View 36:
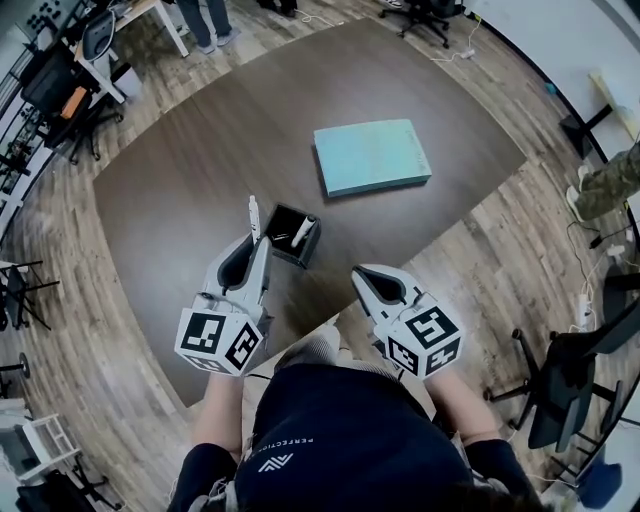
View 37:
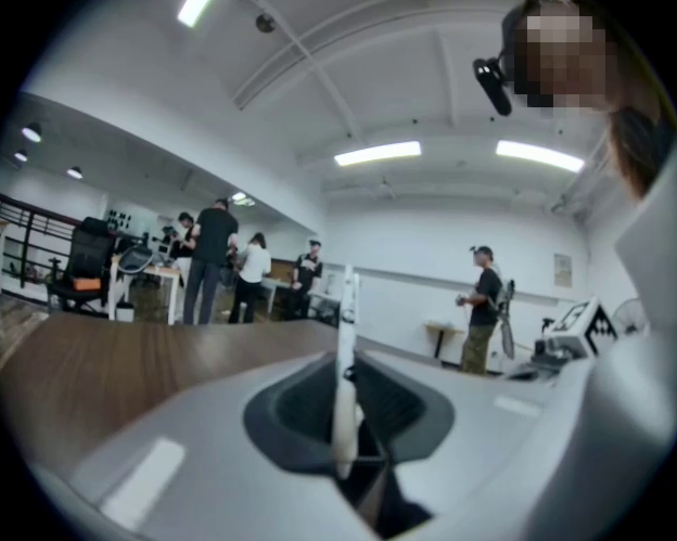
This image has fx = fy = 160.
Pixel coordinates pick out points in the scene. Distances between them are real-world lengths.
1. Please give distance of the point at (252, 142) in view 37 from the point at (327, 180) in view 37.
Just about 1.87 metres.
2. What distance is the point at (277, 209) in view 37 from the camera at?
Its depth is about 2.88 metres.
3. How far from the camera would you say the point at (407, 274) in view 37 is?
Roughly 2.88 metres.
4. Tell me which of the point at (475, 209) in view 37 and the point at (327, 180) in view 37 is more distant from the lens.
The farther one is the point at (327, 180) in view 37.
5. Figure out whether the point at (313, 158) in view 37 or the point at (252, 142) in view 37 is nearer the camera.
The point at (252, 142) in view 37 is in front.
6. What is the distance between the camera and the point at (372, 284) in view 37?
Somewhere near 3.21 metres.
